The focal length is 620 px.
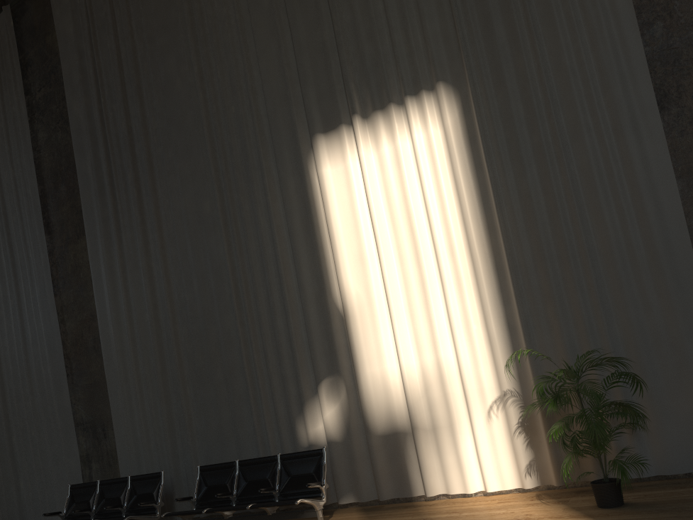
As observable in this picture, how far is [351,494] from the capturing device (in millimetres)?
7015

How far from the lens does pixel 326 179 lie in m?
7.57

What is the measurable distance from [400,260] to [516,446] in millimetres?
2367

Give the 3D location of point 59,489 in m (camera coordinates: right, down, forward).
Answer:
(-4.53, 3.60, 9.42)

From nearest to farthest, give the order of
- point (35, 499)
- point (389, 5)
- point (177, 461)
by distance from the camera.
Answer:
1. point (389, 5)
2. point (177, 461)
3. point (35, 499)

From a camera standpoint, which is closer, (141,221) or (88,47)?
(141,221)

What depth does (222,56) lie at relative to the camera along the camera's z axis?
8591 millimetres

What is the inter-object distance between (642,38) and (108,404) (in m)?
8.29

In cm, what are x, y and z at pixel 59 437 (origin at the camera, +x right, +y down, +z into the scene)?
(-454, 279, 954)

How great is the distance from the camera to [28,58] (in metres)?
10.8

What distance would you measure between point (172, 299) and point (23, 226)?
139 inches

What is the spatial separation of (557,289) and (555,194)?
0.93 m

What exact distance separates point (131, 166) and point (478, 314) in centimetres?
550

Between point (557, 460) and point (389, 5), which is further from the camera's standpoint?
point (389, 5)

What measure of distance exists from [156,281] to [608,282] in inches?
234

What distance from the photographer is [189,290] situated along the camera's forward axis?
848cm

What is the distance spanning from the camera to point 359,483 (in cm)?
694

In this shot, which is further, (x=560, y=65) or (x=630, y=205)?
(x=560, y=65)

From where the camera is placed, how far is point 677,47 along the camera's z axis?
20.0ft

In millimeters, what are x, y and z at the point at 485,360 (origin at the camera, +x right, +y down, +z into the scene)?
(1457, 1045, 6459)

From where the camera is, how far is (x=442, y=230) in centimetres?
684

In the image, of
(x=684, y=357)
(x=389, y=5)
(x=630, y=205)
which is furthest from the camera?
(x=389, y=5)

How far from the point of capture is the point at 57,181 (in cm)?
1025
